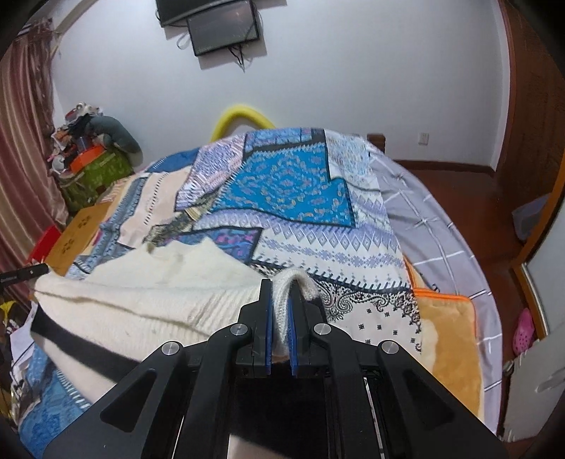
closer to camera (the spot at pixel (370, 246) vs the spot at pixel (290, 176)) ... The spot at pixel (370, 246)
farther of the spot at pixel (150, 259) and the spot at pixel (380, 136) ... The spot at pixel (380, 136)
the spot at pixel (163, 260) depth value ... 259 millimetres
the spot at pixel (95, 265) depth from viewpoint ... 402 millimetres
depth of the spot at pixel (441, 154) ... 1261 millimetres
